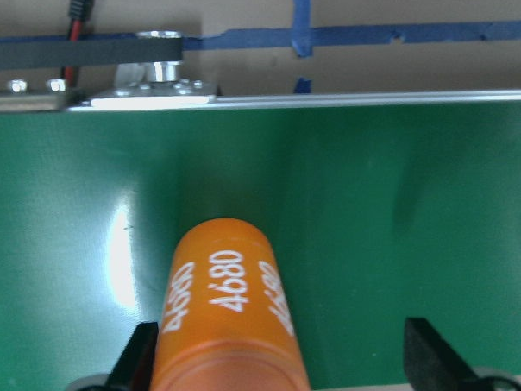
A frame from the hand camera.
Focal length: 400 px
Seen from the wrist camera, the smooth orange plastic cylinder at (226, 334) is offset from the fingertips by 2 cm to the left.
